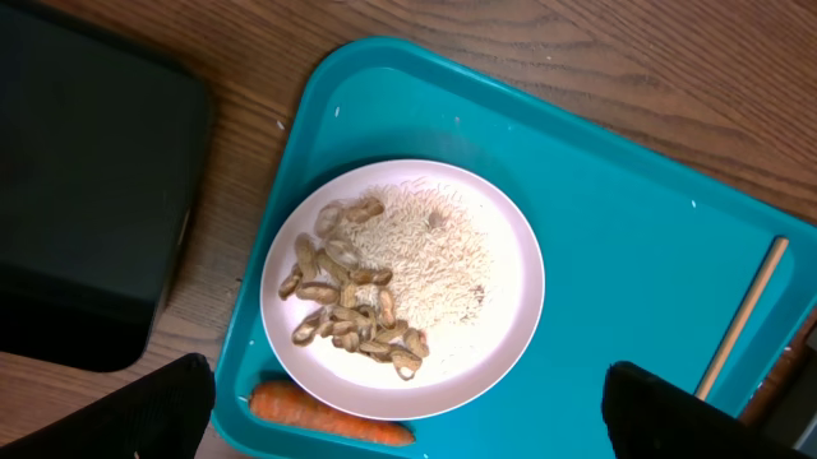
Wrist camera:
(1) In this picture, the white bowl at x=355, y=384 is left of the gripper or right?
Solution: left
(2) Can you see if the thin wooden chopstick at x=781, y=242 is left of the fingertips?
Solution: no
(3) Approach-axis distance from fingertips to the white bowl at x=355, y=384, please. (Unit: centimeters) Roughly is fine.
Solution: 15 centimetres
